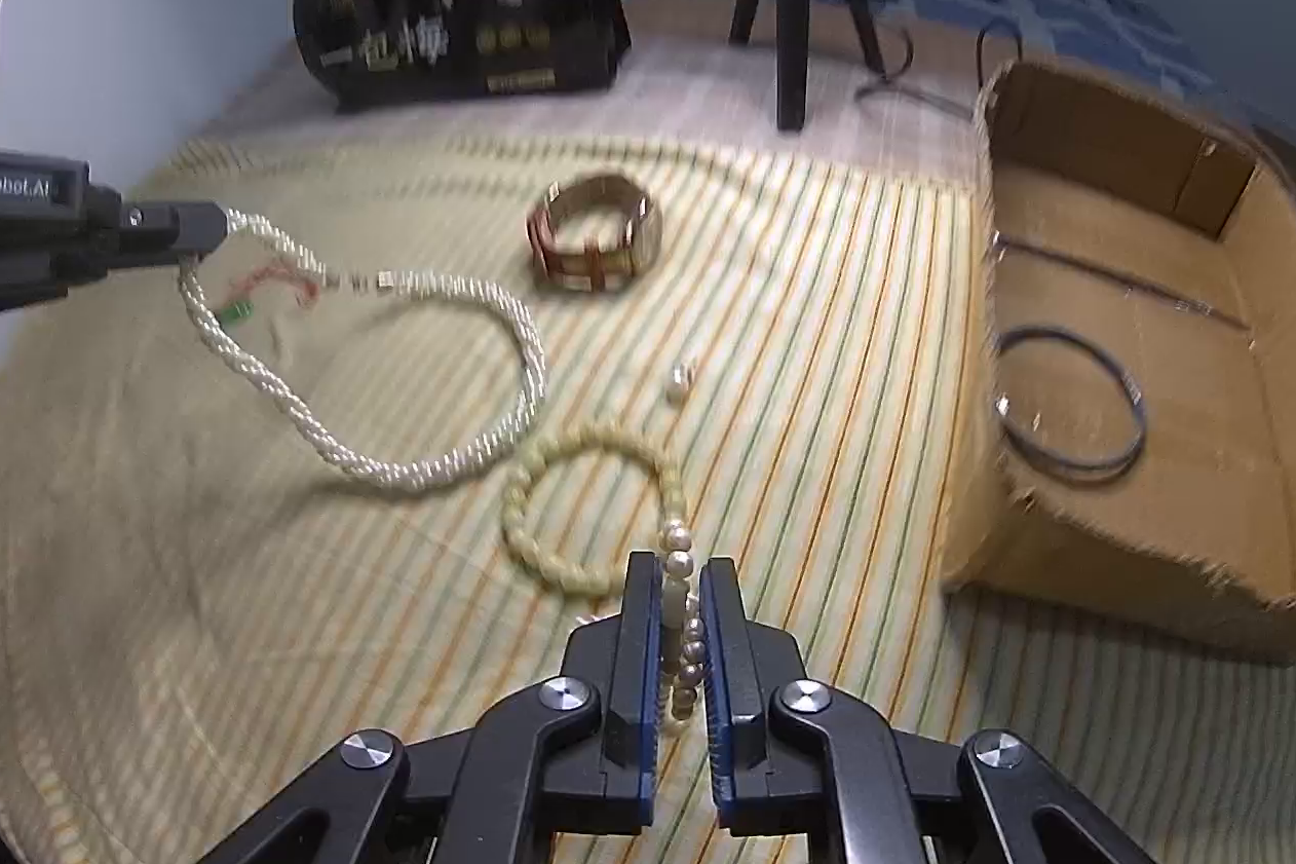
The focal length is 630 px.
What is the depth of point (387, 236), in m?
0.299
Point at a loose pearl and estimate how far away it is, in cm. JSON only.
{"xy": [681, 386], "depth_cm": 22.4}
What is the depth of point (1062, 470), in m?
0.185
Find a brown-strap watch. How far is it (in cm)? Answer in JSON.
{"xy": [599, 248], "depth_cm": 24.9}
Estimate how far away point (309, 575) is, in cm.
19.4
